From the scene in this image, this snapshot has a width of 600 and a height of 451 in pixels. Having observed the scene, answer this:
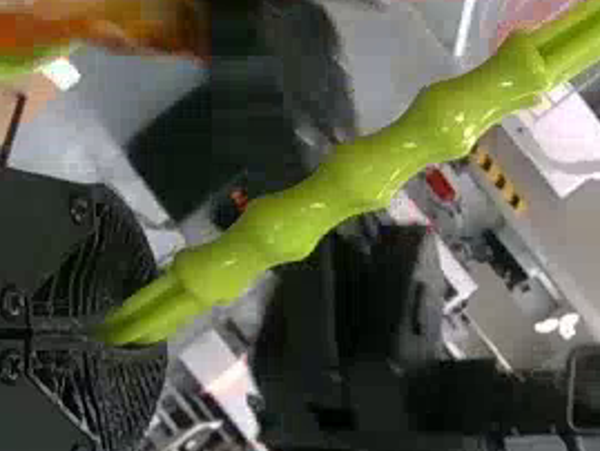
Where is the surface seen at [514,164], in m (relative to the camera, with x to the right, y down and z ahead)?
(1.569, -0.456, 6.374)

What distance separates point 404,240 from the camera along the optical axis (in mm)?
328

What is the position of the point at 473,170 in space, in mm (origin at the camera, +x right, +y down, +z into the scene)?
(1285, -405, 6453)

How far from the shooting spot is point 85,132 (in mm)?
2729

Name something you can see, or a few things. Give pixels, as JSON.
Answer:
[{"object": "green handle", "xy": [485, 99]}]

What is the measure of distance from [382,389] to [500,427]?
0.207ft

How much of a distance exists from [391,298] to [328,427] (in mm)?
62

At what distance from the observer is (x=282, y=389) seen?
0.320 m

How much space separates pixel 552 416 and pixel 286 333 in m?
0.113

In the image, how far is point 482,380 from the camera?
352 mm

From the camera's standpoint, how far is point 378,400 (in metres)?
0.314

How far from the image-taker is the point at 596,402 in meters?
0.326

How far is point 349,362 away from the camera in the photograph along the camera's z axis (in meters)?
0.304

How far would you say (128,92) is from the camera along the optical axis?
8.827 ft
